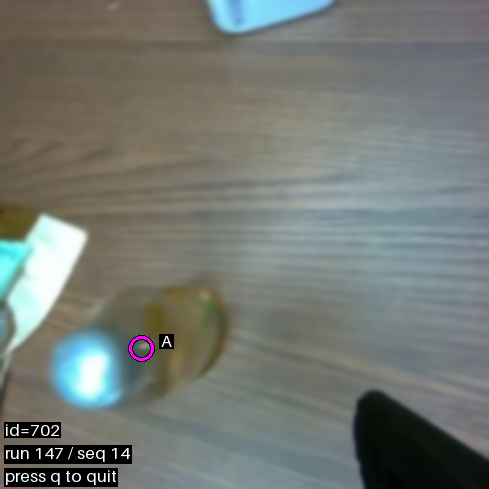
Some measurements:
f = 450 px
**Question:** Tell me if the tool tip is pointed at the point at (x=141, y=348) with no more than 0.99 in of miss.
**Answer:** No.

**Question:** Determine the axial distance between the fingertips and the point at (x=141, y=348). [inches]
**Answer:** Roughly 3.3 in.

